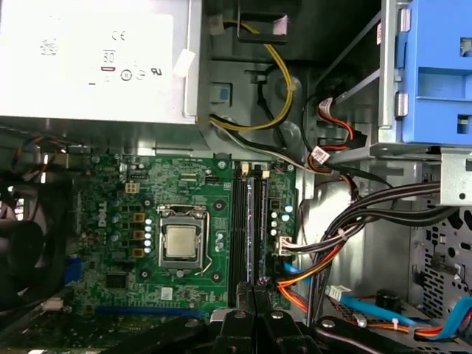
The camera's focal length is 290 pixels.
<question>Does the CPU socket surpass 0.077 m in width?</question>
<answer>No.</answer>
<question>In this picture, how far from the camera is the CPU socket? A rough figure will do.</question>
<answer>0.30 m.</answer>
